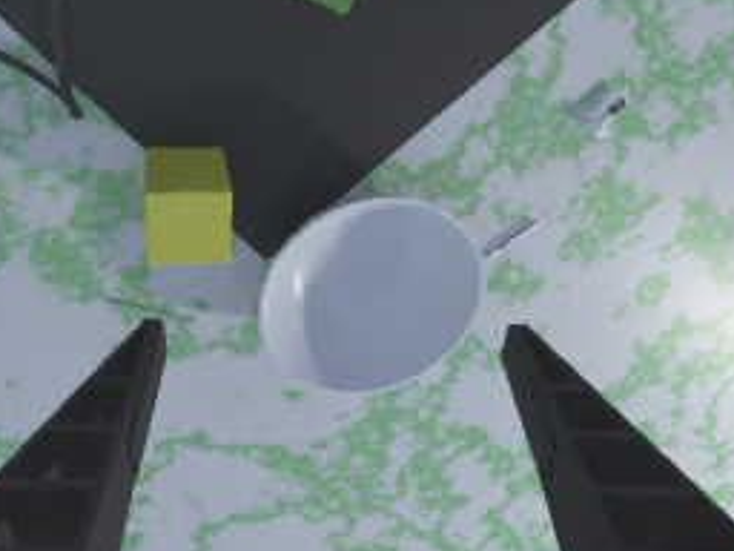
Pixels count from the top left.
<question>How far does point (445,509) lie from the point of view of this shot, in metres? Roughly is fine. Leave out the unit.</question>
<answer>0.66</answer>
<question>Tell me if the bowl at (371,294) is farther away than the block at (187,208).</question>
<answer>yes</answer>
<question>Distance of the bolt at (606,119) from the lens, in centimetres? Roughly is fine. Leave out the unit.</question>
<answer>47</answer>
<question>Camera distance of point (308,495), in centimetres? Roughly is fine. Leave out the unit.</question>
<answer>60</answer>
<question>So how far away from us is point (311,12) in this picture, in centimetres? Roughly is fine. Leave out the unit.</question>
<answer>39</answer>
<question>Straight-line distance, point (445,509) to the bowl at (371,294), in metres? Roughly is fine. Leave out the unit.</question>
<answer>0.27</answer>
